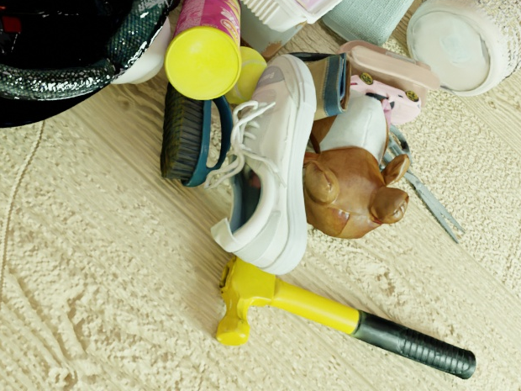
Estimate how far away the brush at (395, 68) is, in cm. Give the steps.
Opposite edges: (340, 46), (436, 89)
True span across the line of sight ≈ 13.8 cm
Apparent span = √((436 − 340)² + (89 − 46)²) = 105 px
Focal length ≈ 770 px
Depth = focal length × true span ÷ apparent span = 770 × 13.8 ÷ 105 = 101.2 cm
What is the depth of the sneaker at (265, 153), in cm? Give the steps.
Opposite edges: (280, 54), (267, 272)
True span across the line of sight ≈ 21.6 cm
Apparent span = √((280 − 267)² + (272 − 54)²) = 218 px
Depth = focal length × true span ÷ apparent span = 770 × 21.6 ÷ 218 = 76.3 cm
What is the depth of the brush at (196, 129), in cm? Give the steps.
Opposite edges: (190, 98), (190, 187)
True span across the line of sight ≈ 9.2 cm
Apparent span = 187 − 98 = 89 px
Depth = focal length × true span ÷ apparent span = 770 × 9.2 ÷ 89 = 79.6 cm
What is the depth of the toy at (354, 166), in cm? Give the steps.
Opposite edges: (356, 92), (356, 238)
True span across the line of sight ≈ 16.4 cm
Apparent span = 238 − 92 = 146 px
Depth = focal length × true span ÷ apparent span = 770 × 16.4 ÷ 146 = 86.5 cm
